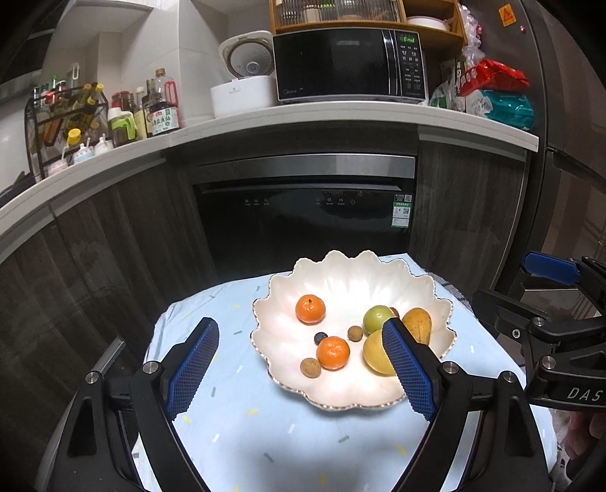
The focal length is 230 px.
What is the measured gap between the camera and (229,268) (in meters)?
0.75

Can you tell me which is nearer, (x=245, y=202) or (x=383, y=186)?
(x=383, y=186)

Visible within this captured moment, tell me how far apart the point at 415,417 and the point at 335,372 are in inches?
5.03

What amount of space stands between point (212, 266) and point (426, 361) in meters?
0.77

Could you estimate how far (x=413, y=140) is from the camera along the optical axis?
0.41 meters

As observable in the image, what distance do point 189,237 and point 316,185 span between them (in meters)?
0.43

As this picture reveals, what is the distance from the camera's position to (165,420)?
1.83 inches

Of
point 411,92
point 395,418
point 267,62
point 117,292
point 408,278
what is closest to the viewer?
point 395,418

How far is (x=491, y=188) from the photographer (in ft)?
1.33

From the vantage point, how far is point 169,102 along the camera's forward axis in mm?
526

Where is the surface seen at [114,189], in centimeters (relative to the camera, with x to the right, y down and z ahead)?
(-42.0, -15.5, 38.4)

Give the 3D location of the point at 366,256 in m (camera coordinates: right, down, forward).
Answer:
(0.118, -0.002, 0.409)

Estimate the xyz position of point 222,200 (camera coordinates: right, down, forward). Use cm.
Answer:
(-21.6, -15.8, 60.9)

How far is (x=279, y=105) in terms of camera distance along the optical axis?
0.68 m

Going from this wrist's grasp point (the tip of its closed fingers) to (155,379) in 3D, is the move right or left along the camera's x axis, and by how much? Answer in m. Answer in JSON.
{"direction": "left", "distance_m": 0.051}

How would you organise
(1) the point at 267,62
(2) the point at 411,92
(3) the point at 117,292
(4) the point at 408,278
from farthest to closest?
1. (1) the point at 267,62
2. (2) the point at 411,92
3. (3) the point at 117,292
4. (4) the point at 408,278

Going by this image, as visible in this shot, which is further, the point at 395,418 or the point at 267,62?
the point at 267,62

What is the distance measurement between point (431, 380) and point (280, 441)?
9.47 inches

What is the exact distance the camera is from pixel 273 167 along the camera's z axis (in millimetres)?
525

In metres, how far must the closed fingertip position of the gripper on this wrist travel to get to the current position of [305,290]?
0.27

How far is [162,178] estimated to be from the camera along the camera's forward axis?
1.748 ft

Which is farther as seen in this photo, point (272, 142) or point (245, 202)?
point (245, 202)

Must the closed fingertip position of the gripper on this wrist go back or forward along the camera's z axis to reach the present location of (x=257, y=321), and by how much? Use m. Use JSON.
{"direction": "forward", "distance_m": 0.179}

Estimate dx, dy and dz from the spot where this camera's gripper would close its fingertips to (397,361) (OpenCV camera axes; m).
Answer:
(0.044, 0.012, -0.039)

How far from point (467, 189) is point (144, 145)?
78.4 cm

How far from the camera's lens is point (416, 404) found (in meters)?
0.07

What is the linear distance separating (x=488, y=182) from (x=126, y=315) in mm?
936
